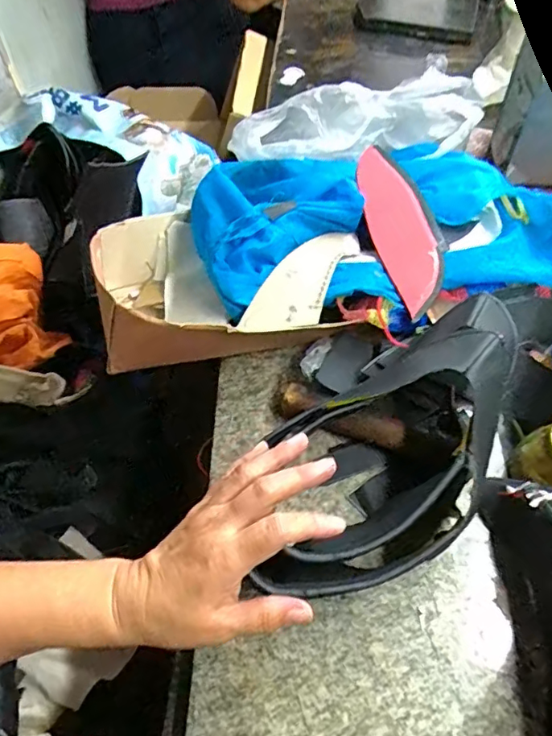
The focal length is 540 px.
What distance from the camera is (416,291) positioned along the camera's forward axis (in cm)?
51.2

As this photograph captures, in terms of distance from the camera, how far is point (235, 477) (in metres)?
0.352

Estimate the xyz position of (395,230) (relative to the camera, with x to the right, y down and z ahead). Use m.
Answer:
(0.123, -0.142, 0.555)

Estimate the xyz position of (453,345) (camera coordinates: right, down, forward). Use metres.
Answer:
(0.147, -0.018, 0.445)

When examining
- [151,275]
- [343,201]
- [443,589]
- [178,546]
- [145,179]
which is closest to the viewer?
[178,546]

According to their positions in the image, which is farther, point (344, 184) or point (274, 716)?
point (344, 184)

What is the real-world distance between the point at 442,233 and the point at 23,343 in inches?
22.14

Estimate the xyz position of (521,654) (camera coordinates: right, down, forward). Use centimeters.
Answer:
(19.0, 22.1, 41.5)

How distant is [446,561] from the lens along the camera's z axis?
45.2 centimetres

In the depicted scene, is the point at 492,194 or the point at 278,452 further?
the point at 492,194

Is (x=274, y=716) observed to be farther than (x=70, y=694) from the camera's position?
No

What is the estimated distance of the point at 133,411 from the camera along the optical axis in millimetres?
740

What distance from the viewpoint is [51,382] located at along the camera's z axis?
0.737m

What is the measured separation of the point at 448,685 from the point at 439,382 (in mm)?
253

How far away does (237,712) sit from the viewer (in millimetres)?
395

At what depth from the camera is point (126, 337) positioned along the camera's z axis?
502 mm

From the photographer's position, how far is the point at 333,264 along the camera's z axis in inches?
21.06

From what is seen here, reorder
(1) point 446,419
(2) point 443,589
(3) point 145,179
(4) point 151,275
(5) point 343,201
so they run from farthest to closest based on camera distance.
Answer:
(3) point 145,179 > (4) point 151,275 > (5) point 343,201 > (1) point 446,419 > (2) point 443,589

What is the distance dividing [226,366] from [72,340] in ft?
1.069

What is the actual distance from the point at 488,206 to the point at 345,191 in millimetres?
145

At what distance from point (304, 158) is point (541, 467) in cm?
38.3

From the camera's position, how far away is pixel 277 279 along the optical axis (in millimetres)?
531

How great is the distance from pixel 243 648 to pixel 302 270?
34.1cm
